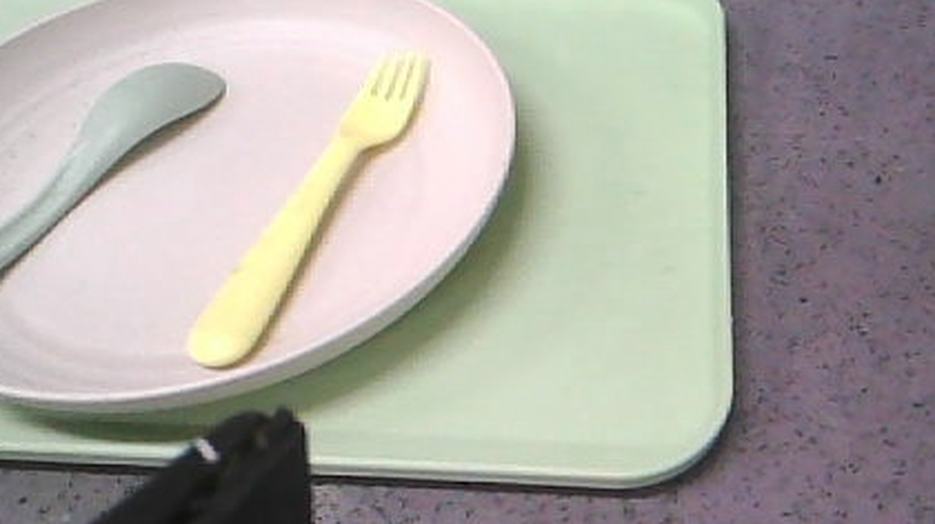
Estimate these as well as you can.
Determine the left-right offset of the plate at <143, 278> from the fingertips. (Unit: inches)
Left 6.5 inches

Looking at this photo, what's the depth of the plate at <143, 278>? (Unit: inches)
15.1 inches

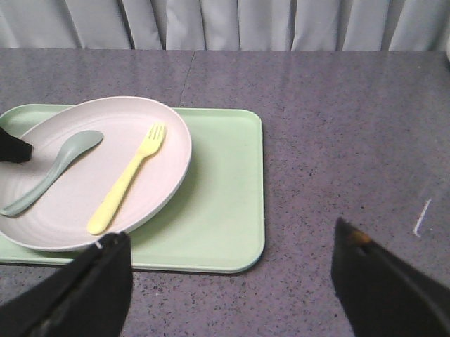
Determine the left-right offset of the small pale yellow plastic fork at <129, 180> from the fingertips. (Unit: inches)
Left 4.6 inches

Looking at this photo, what's the depth of the small pale yellow plastic fork at <129, 180>? (Unit: inches)
16.2 inches

